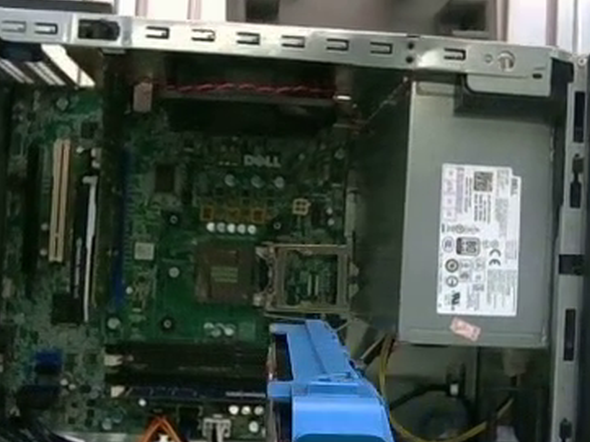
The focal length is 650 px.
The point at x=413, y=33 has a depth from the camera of 0.50 m.
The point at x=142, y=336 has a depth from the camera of 0.46 m.
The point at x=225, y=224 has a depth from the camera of 0.47 m.
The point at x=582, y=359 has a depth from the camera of 0.33 m.
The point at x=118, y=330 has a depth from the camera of 0.46 m.
